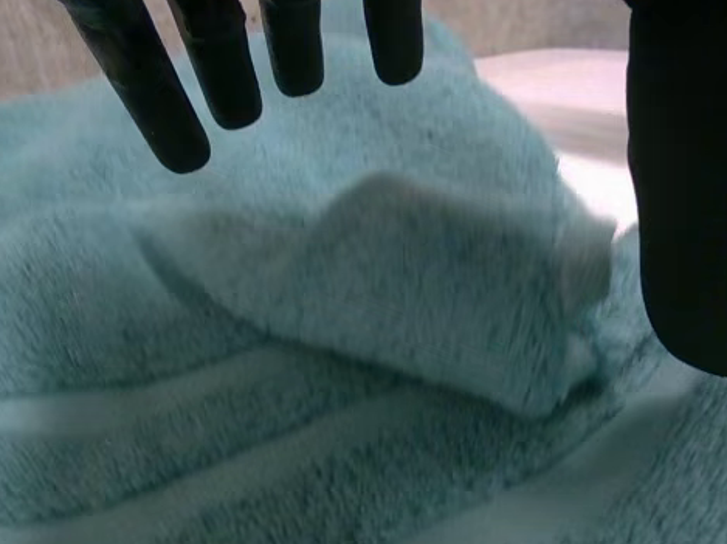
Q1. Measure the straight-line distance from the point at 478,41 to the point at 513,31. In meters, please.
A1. 0.066 meters

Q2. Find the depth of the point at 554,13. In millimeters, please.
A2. 858 millimeters

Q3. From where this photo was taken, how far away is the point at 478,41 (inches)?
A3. 31.8 inches

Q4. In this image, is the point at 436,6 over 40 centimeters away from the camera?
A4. Yes

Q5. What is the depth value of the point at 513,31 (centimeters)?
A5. 83.4 centimeters

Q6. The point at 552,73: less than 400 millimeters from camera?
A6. No

